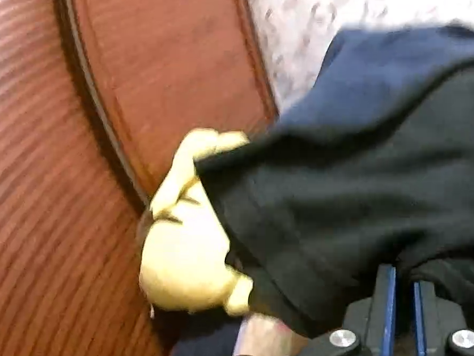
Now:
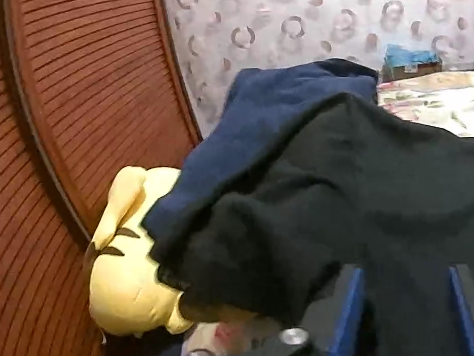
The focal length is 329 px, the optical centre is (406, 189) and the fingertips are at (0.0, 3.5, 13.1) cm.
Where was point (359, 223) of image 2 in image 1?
out of view
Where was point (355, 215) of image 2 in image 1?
out of view
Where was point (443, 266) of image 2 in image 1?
out of view
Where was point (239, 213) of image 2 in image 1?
[351, 181]
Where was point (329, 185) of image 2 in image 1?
out of view
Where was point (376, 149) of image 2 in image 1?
out of view
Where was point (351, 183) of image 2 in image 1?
out of view
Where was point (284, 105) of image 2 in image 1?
[405, 66]
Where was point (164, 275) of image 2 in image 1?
[228, 251]
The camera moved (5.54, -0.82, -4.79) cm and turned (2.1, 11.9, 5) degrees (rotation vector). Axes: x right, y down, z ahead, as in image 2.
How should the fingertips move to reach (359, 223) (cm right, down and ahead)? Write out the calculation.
In image 1: out of view, so can't triangulate
Estimated depth ≈ 23.1 cm
Right of the camera = (x − centre x) × depth / focal length = (359 − 406) × 23.1 / 329 = -3.3 cm
Down from the camera = (y − centre y) × depth / focal length = (223 − 189) × 23.1 / 329 = 2.4 cm
From the fingertips = (right, down, depth) − fingertips = (-3.3, 2.4, 23.1) − (0.0, 3.5, 13.1) = (-3.3, -1.1, 10.0) cm
Would the fingertips close on that exact spot? no
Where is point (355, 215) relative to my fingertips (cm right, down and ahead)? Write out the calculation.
In image 1: out of view, so can't triangulate
Estimated depth ≈ 23.2 cm
Right of the camera = (x − centre x) × depth / focal length = (355 − 406) × 23.2 / 329 = -3.6 cm
Down from the camera = (y − centre y) × depth / focal length = (215 − 189) × 23.2 / 329 = 1.8 cm
From the fingertips = (right, down, depth) − fingertips = (-3.6, 1.8, 23.2) − (0.0, 3.5, 13.1) = (-3.6, -1.7, 10.1) cm
Would the fingertips close on that exact spot? no
